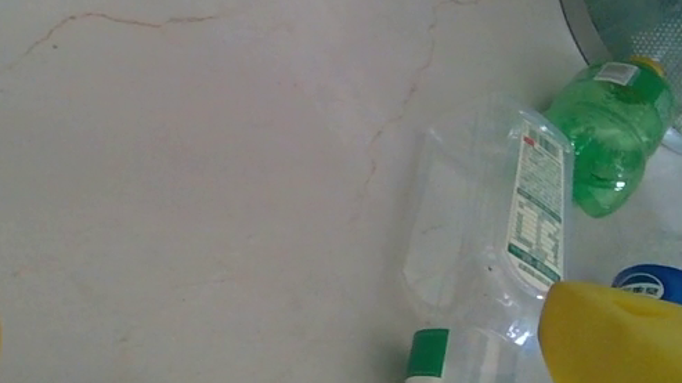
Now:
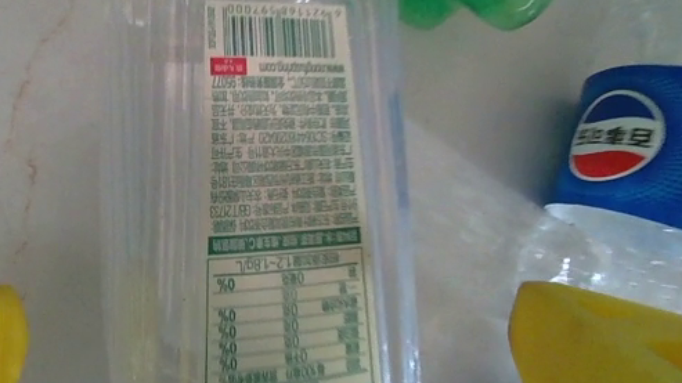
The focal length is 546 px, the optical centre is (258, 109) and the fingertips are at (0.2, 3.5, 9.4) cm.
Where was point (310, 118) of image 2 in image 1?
[550, 172]
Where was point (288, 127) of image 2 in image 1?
[543, 170]
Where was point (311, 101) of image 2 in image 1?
[551, 167]
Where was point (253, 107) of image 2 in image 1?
[535, 158]
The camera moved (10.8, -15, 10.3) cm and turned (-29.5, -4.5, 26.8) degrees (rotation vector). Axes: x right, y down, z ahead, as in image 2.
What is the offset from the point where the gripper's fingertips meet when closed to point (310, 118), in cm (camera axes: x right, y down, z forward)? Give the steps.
Same point in image 1: (550, 172)
Lens distortion: small
With the camera's turn undone = (550, 172) rotated by (29.5, 4.5, -26.8) degrees = (581, -305)
Parallax in y = -305 − 118 = -423 px
Pixels from centre = -305 − 109 = -414 px
Depth = (focal length × move down − pixels from centre × move ahead) ÷ parallax = (546 × (-15) − (-414) × 10.3) ÷ (-423) = (-8190 − (-4264.2)) ÷ (-423) = -3925.8 ÷ (-423) = 9.3 cm
Right of the camera = (x − centre x) × depth ÷ focal length = (310 − 258) × 9.3 ÷ 546 = 0.9 cm
Down from the camera = (y − centre y) × depth ÷ focal length = (118 − 109) × 9.3 ÷ 546 = 0.2 cm
Offset = (right, down, depth) − fingertips = (0.9, 0.2, 9.3) − (0.2, 3.5, 9.4) = (0.7, -3.3, -0.1) cm
Would the fingertips close on that exact spot? no
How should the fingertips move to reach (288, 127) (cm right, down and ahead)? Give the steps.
Same point in image 1: (543, 170)
Lens distortion: small
With the camera's turn undone = (543, 170) rotated by (29.5, 4.5, -26.8) degrees = (572, -303)
Parallax in y = -303 − 127 = -430 px
Pixels from centre = -303 − 109 = -412 px
Depth = (focal length × move down − pixels from centre × move ahead) ÷ parallax = (546 × (-15) − (-412) × 10.3) ÷ (-430) = (-8190 − (-4243.6)) ÷ (-430) = -3946.4 ÷ (-430) = 9.2 cm
Right of the camera = (x − centre x) × depth ÷ focal length = (288 − 258) × 9.2 ÷ 546 = 0.5 cm
Down from the camera = (y − centre y) × depth ÷ focal length = (127 − 109) × 9.2 ÷ 546 = 0.3 cm
Offset = (right, down, depth) − fingertips = (0.5, 0.3, 9.2) − (0.2, 3.5, 9.4) = (0.3, -3.2, -0.2) cm
Would the fingertips close on that exact spot? no
